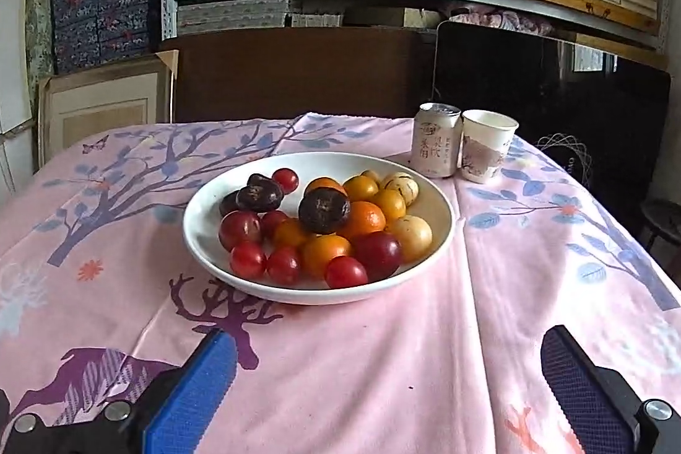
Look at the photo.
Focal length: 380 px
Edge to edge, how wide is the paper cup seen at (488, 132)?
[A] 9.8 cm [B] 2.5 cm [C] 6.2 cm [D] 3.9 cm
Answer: [C]
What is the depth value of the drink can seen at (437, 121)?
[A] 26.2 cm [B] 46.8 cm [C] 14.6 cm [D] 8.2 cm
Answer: [B]
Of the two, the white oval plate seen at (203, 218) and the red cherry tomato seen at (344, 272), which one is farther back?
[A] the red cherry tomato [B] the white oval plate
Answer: [B]
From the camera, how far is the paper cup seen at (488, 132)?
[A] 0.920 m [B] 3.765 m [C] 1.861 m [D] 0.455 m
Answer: [D]
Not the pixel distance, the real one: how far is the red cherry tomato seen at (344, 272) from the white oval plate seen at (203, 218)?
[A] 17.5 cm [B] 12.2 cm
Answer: [A]
